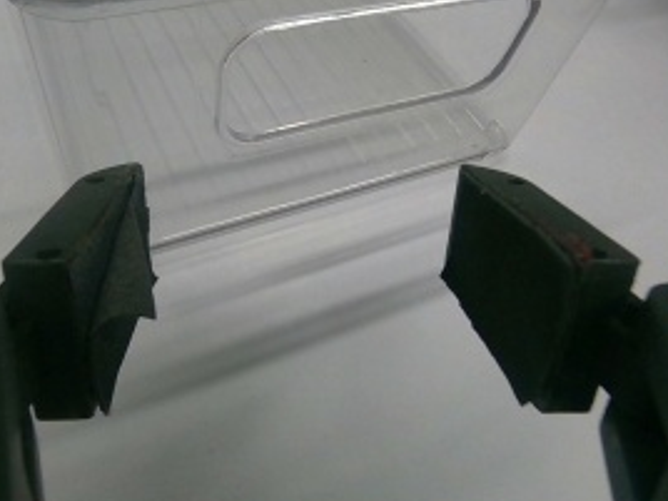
[request] Looking at this photo, what's the depth of point (472, 195)? Roughly is fine.
[reply] Close to 104 millimetres.
[request] How do point (225, 405) and point (118, 342) compare, which is closer to the camera?
[reply] That would be point (118, 342).
[request] Farther one, point (31, 81) or point (240, 397)?
[reply] Looks like point (31, 81).
[request] What's the range from the camera to point (474, 395)? Roughly is fine.
[reply] The camera is 150 millimetres from point (474, 395).
[request] Estimate how far from the lens point (524, 439) is. Roughly is fine.
[reply] Somewhere near 146 millimetres.
[request] What is the direct line distance between point (524, 439) and point (240, 397)? Roughly is fine.
[reply] About 74 millimetres.
